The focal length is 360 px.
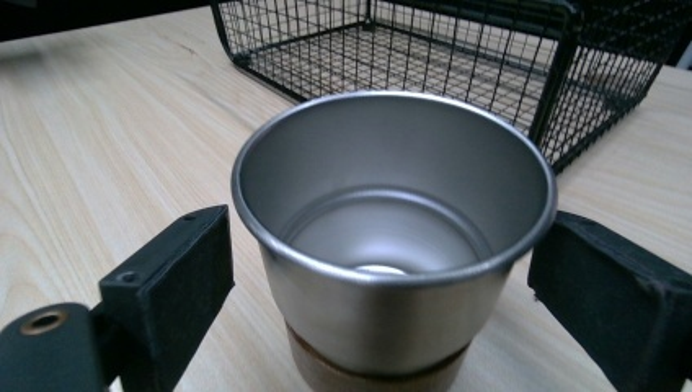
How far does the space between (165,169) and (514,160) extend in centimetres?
21.6

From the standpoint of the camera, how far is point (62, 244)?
0.601 ft

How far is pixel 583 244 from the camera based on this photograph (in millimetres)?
74

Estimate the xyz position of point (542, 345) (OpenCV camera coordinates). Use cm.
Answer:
(7.8, 6.0, 14.0)

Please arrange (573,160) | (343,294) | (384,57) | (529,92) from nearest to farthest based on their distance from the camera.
(343,294), (573,160), (529,92), (384,57)

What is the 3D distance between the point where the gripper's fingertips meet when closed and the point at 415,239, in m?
0.032

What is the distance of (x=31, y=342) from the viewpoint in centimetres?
5.0

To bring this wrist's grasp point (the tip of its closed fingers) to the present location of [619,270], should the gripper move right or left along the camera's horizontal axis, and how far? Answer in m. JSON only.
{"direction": "right", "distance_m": 0.042}

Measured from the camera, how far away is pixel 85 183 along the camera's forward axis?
22.1cm

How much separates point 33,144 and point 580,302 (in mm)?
337

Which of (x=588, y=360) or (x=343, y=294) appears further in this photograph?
(x=588, y=360)

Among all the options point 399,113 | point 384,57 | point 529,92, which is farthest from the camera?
point 384,57

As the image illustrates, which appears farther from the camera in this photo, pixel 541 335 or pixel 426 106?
pixel 541 335

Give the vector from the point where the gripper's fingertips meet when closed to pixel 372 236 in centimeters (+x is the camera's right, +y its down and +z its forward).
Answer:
(0.2, 1.0, 3.1)

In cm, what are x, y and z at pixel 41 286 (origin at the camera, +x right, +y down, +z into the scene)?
(-14.1, 4.2, 16.4)

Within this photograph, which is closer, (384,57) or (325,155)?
(325,155)

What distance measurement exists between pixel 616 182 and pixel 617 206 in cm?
2.6

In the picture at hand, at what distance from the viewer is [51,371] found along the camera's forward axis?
0.045m

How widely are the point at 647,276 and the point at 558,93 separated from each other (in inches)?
4.25

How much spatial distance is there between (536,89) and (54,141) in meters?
0.396

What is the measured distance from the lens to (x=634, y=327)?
6.3 centimetres

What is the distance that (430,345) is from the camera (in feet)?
0.234

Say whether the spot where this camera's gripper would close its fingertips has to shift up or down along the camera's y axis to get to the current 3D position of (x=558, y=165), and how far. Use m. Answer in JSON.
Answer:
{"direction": "up", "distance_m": 0.025}

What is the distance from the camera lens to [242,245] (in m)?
0.181

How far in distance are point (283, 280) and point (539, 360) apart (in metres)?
0.119

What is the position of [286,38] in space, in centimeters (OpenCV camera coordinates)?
(-7.4, -19.8, 44.5)

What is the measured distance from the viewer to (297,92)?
315mm
